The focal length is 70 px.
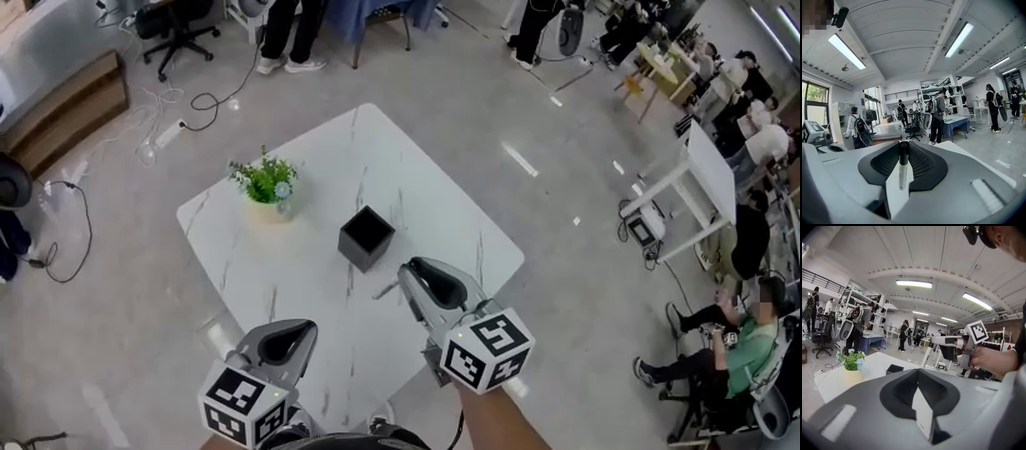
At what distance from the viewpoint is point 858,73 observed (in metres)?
1.731

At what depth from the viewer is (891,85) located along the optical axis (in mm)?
4814

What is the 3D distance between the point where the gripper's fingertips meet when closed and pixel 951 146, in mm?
667

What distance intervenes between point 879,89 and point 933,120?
4.670 metres

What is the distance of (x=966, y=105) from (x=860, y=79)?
4.805 metres

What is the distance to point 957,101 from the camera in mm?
3074

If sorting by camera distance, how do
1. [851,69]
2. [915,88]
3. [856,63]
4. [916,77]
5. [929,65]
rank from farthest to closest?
[915,88]
[916,77]
[929,65]
[851,69]
[856,63]

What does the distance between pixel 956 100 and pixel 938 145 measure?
127.54 inches

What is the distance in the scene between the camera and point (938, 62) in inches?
91.75

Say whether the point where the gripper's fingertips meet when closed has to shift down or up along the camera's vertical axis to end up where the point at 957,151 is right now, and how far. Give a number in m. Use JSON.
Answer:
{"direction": "down", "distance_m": 0.281}

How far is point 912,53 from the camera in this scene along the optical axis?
1.639 m

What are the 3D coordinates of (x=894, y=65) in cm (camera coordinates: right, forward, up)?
(-69.2, 203.5, 172.3)

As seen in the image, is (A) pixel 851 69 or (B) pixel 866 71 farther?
(B) pixel 866 71

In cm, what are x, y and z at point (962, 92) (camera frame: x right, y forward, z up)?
(220.7, 259.7, 86.1)

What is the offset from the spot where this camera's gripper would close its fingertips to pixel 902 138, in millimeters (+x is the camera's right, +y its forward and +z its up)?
(-458, 2594, -1116)

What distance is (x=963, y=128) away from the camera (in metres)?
1.806

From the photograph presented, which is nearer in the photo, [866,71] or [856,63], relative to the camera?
[856,63]

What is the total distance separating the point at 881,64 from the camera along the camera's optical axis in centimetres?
180.1

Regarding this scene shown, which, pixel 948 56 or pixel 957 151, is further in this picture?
pixel 948 56

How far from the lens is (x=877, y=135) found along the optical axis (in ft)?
9.357

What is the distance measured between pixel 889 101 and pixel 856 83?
2.705 meters

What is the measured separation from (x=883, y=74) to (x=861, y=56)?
123.0cm

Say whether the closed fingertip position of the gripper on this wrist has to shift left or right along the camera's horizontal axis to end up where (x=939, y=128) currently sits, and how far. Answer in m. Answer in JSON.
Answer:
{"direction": "right", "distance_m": 0.724}

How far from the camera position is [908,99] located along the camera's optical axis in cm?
502.0

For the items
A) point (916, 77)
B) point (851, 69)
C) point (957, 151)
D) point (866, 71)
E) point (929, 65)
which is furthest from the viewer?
point (916, 77)

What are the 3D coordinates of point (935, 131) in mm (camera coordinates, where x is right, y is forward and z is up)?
(619, 1860, -574)

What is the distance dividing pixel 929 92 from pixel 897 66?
1.690 m
